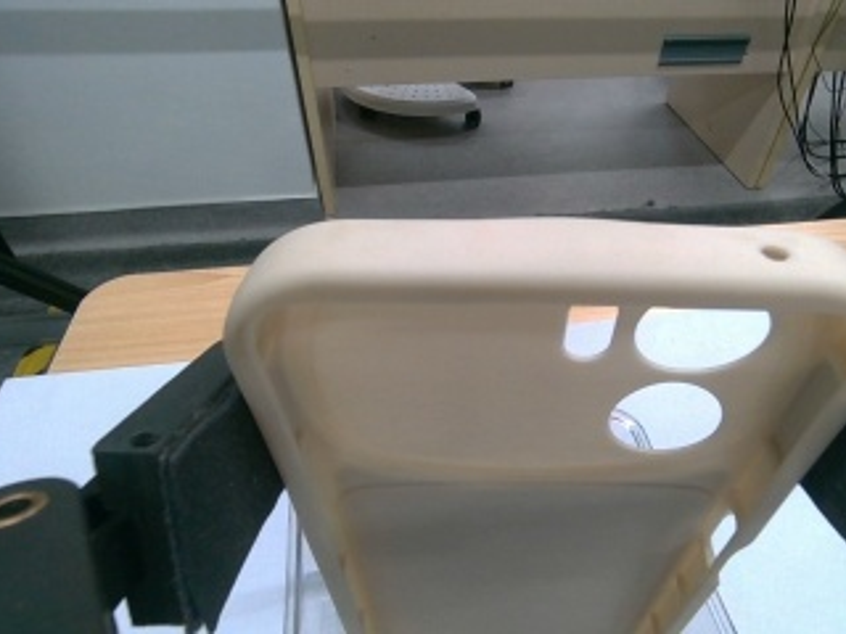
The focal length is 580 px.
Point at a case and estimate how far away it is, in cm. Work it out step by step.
Position in the image: (453, 347)
Edge pixels: (263, 426), (839, 426)
Size in pixels = 839 - 263 = 576 px
Physical size ≈ 7.7 cm
Depth = focal length · physical size / size in pixels = 580 · 7.7 / 576 = 7.8 cm
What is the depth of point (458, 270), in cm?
6.1
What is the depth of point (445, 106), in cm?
174.6
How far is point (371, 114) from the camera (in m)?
1.870
